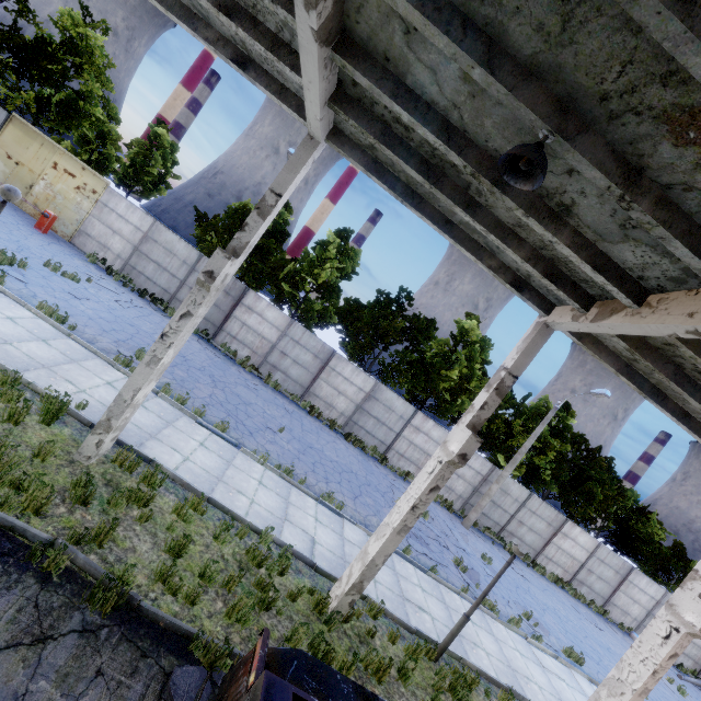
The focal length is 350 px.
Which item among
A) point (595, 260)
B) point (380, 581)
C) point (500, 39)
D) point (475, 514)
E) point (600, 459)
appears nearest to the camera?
point (500, 39)

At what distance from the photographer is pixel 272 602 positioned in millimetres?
6410

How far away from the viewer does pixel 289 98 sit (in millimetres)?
6535

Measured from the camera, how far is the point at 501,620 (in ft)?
40.0

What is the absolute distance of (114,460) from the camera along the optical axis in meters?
7.16

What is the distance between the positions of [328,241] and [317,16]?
20.4 meters

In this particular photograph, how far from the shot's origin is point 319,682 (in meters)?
4.19

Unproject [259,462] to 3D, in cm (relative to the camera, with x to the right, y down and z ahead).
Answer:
(-290, 356, 1112)

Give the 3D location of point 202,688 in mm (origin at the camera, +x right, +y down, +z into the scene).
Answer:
(-1671, 3805, 3947)

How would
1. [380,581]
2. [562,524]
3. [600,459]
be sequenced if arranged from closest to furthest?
[380,581] < [562,524] < [600,459]

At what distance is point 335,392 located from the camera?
2052 cm

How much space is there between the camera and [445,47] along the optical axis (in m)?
3.61

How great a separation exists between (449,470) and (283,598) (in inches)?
165

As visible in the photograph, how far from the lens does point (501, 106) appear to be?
13.6ft

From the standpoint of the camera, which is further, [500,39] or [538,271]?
[538,271]

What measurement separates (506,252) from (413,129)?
8.40 ft

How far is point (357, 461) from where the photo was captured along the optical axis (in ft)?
58.6

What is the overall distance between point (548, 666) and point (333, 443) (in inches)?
446

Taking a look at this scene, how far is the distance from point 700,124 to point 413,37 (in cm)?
303

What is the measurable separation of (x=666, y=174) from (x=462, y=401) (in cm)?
2317

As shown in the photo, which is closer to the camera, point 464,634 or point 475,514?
point 464,634

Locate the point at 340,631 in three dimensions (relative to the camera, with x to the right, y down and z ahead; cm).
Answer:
(-21, 575, 717)

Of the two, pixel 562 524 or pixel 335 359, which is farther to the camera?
pixel 562 524
